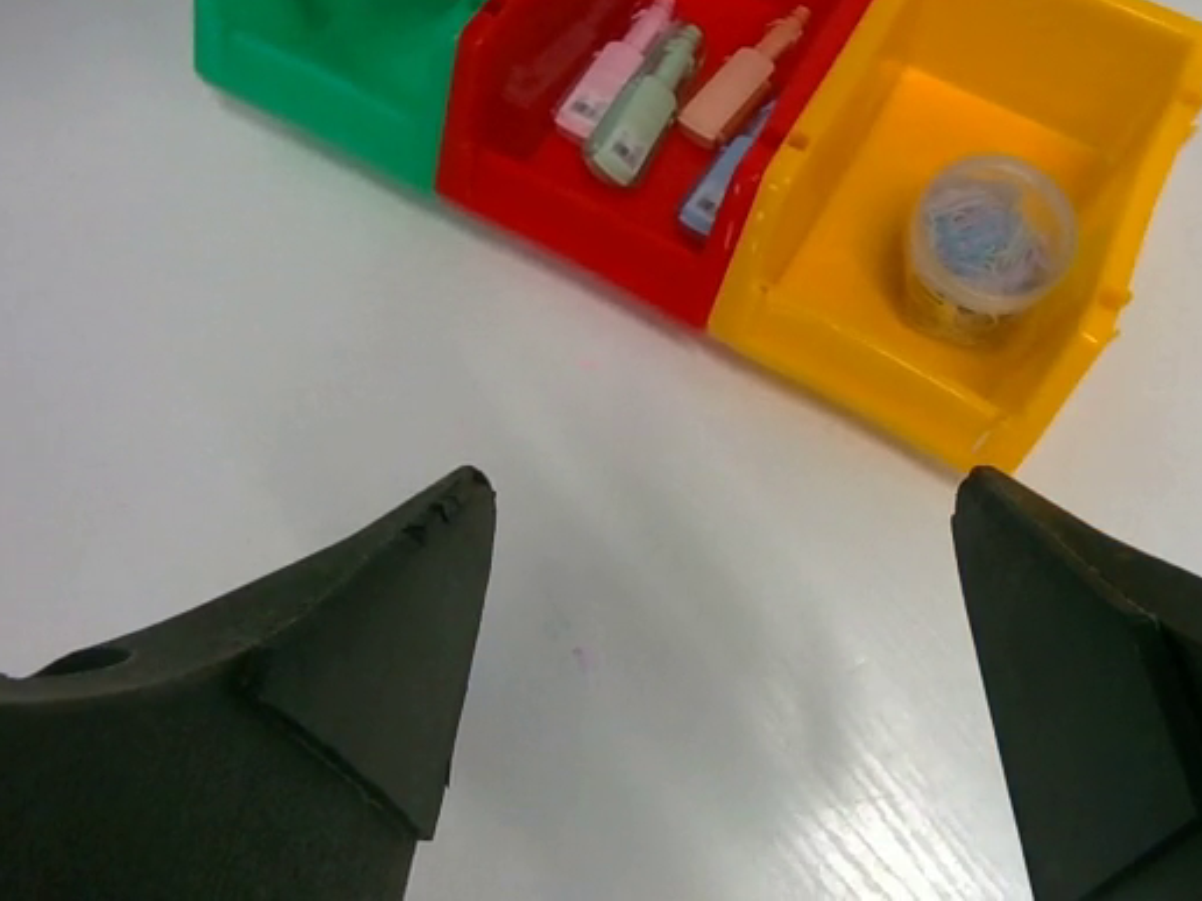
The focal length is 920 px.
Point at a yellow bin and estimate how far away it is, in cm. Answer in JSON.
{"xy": [991, 50], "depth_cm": 37.5}
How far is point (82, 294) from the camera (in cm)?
36.4
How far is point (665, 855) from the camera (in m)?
0.292
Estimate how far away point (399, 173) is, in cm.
35.4
